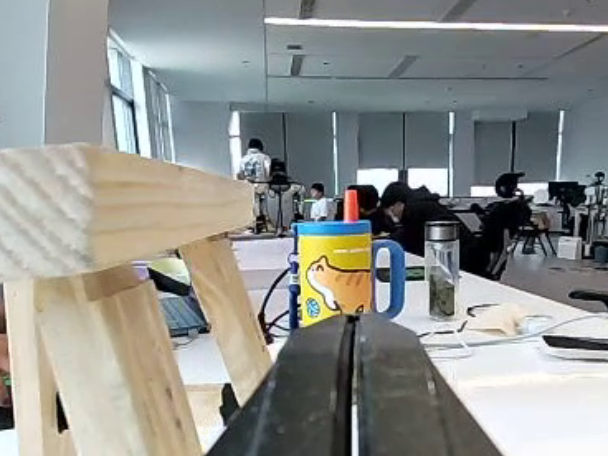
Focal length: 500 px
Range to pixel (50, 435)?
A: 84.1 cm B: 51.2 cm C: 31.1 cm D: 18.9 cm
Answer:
C
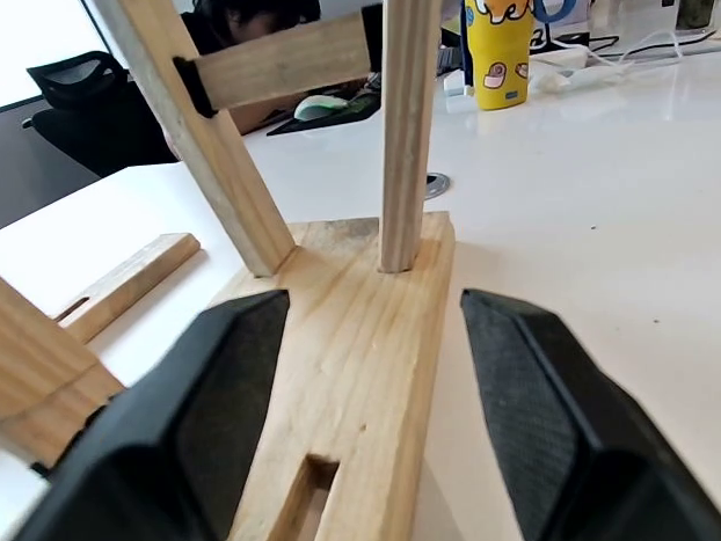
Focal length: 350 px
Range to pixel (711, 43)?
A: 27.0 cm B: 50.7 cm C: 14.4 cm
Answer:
B
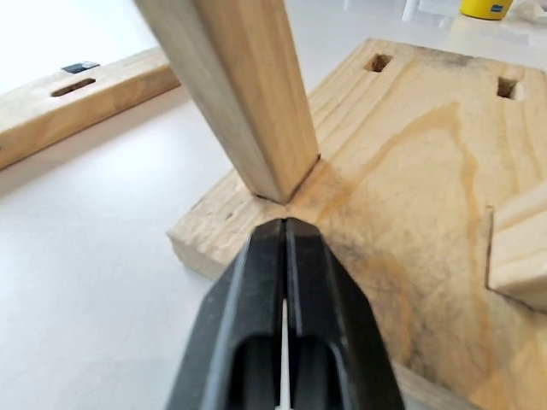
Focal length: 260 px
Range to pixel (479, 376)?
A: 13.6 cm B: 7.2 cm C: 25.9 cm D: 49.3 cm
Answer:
B
